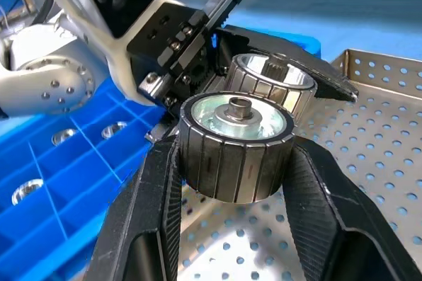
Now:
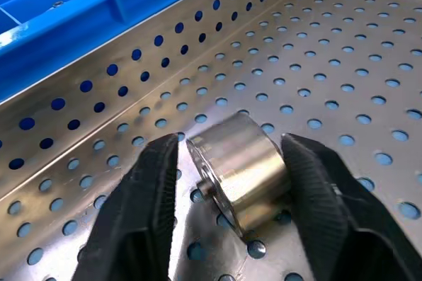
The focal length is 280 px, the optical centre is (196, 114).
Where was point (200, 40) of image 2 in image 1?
hidden
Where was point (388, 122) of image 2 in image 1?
[393, 205]
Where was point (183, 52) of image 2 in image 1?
hidden
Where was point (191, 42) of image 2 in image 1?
hidden
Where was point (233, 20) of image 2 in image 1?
hidden
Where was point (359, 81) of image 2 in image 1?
[375, 173]
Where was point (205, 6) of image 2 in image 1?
hidden
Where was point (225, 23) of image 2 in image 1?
hidden
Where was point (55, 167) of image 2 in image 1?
[187, 227]
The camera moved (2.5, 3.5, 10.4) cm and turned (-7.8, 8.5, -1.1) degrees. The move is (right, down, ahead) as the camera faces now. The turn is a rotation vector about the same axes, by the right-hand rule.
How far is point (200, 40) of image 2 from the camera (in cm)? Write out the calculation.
Same point in image 1: hidden, so can't triangulate
Estimated depth ≈ 17.4 cm
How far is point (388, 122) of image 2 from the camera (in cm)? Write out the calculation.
Same point in image 1: (393, 205)
Lens distortion: small
Corrected for the turn = (393, 205) rotated by (7.8, -8.5, 1.1) degrees = (330, 162)
Shift in x = 330 - 388 = -58 px
Pixels from centre = 330 - 196 = 134 px
Depth = (focal length * move right - pixels from centre * move ahead) / shift = (280 * 2.5 - 134 * 10.4) / (-58) = (700 - 1393.6) / (-58) = -693.6 / (-58) = 12.0 cm
